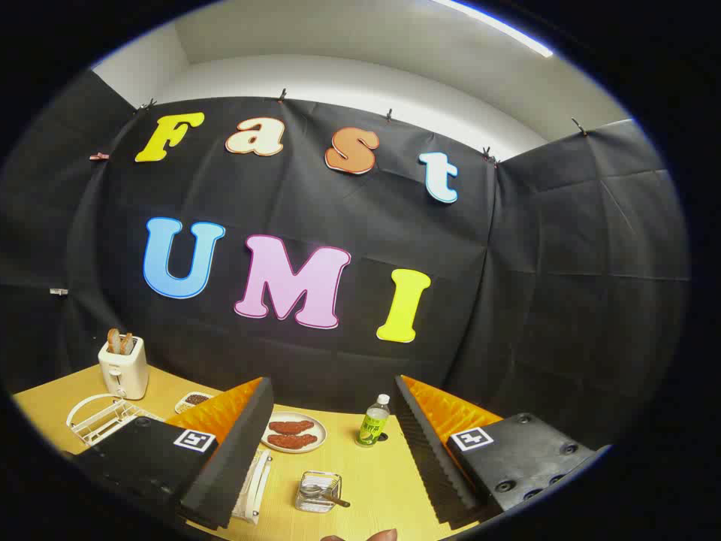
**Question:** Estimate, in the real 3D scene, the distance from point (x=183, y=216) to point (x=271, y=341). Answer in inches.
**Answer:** approximately 23.4in

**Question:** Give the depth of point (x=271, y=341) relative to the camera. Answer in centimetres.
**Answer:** approximately 74.3cm

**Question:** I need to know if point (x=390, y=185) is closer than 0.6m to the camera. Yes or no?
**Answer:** no

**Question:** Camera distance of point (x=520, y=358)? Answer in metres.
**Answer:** approximately 0.690m

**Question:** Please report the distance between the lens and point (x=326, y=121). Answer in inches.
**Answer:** approximately 31.6in

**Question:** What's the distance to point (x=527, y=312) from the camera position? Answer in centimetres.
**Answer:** approximately 73.6cm

